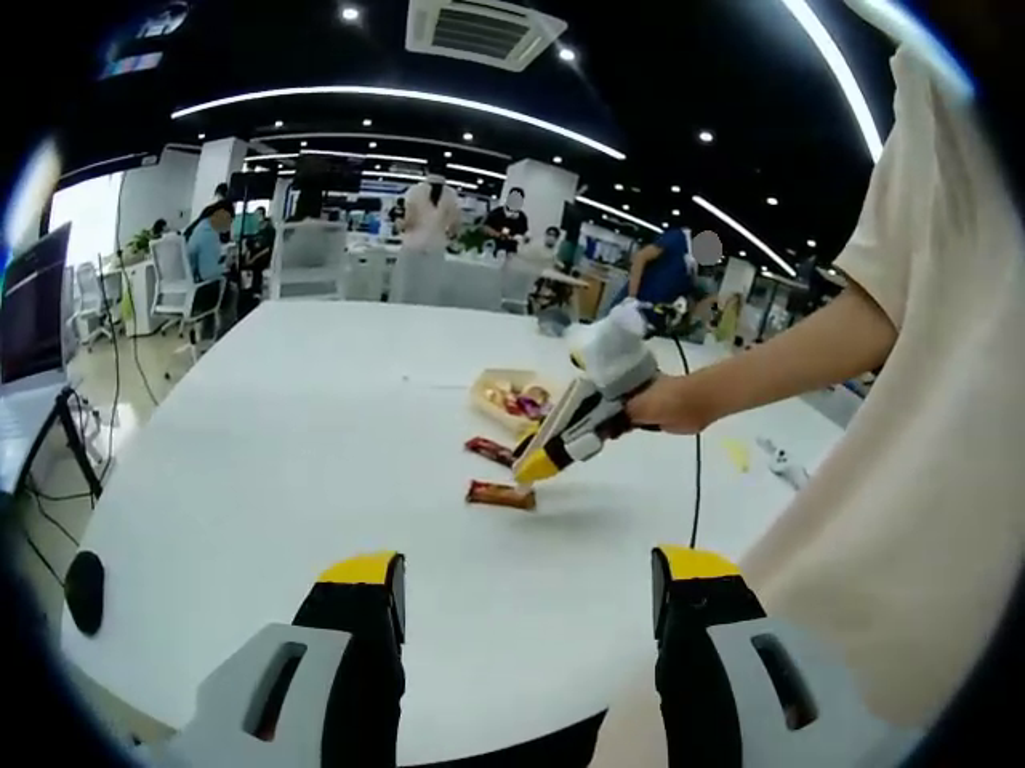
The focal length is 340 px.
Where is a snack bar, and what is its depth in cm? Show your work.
Position in the image: (500, 496)
Edge pixels: (468, 490), (535, 499)
Span in pixels = √((535 - 468)² + (499 - 490)²) = 68 px
True span ≈ 8.2 cm
Depth = focal length × true span / span in pixels = 340 × 8.2 / 68 = 41.0 cm
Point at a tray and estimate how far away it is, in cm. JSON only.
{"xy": [481, 386], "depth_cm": 61.4}
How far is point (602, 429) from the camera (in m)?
0.32
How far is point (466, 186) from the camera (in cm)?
526.0
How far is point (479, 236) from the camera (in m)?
3.06
